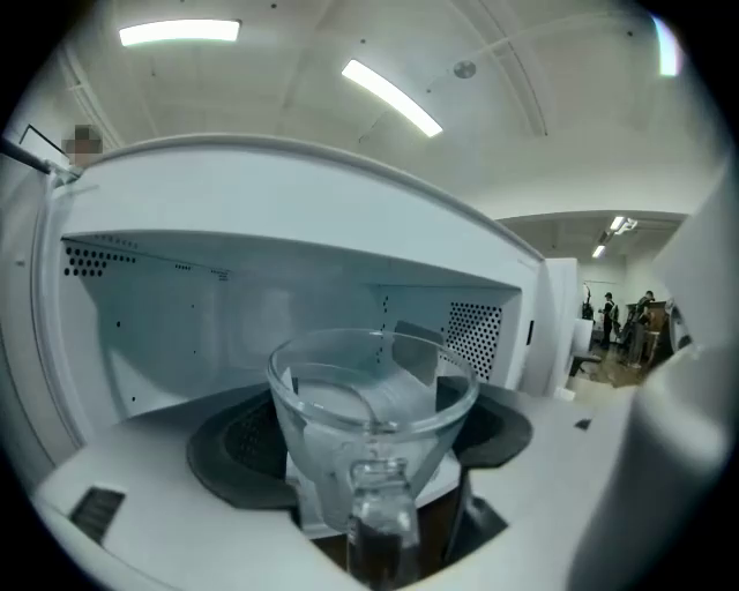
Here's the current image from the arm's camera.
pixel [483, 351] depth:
13.6cm
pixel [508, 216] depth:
192.6cm
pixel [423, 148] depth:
277.8cm
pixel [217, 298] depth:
22.5cm
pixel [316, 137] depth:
263.2cm
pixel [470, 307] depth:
15.5cm
